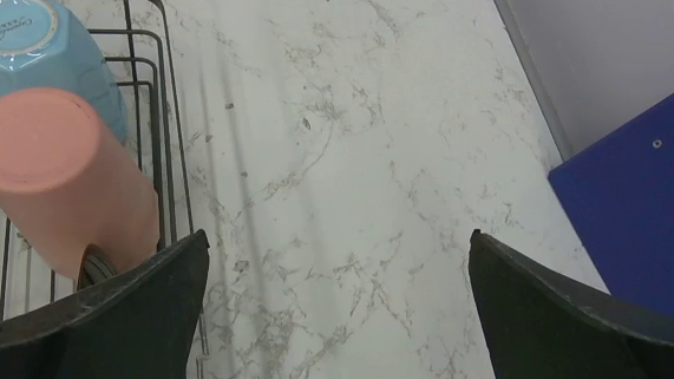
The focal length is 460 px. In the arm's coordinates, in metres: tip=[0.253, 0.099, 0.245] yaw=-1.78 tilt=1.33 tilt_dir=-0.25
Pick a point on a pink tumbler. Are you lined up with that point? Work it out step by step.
Pink tumbler: pixel (54, 168)
Going straight down, the gripper lands at: (277, 343)
Offset right in the picture ≈ -0.125 m
Offset up in the picture ≈ 0.057 m
Picture right, in the arm's axes = (cos(yaw), sin(yaw)) = (cos(-1.78), sin(-1.78)) = (-0.208, -0.978)
Picture up, in the arm's axes = (-sin(yaw), cos(yaw)) = (0.978, -0.208)
Move = offset right × picture right + offset up × picture up = -0.125 × (-0.208, -0.978) + 0.057 × (0.978, -0.208) = (0.082, 0.110) m
Target = tip + move = (0.253, 0.099) + (0.082, 0.110) = (0.335, 0.209) m
Distance to move = √(0.082² + 0.110²) = 0.137 m
Lined up (within 0.02 m)? 0.137 ≥ 0.02, so no
